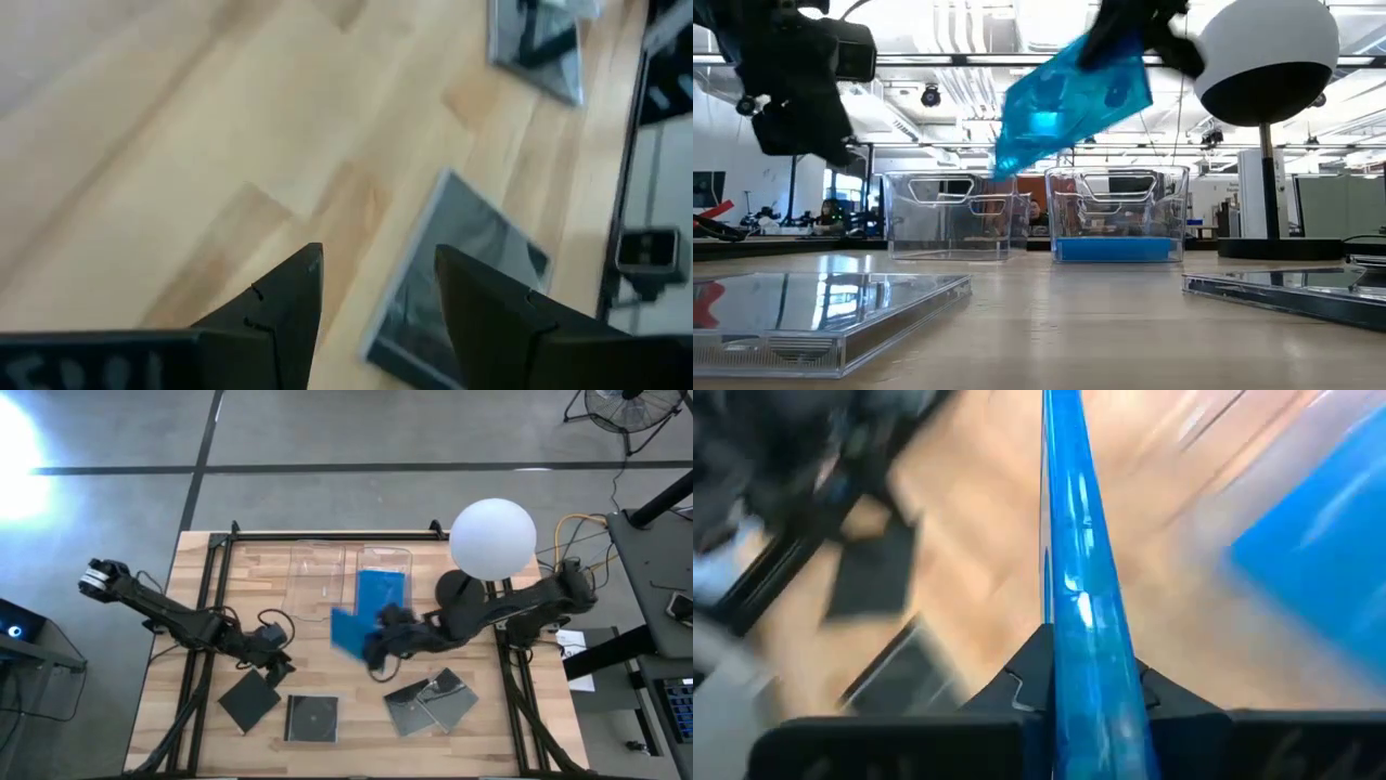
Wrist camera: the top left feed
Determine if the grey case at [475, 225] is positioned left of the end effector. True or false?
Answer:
False.
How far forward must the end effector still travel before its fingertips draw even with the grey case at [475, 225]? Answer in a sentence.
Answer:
Ignoring sideways offset, the grey case at [475, 225] is ahead of the fingertips along the tool axis by 6.9 inches.
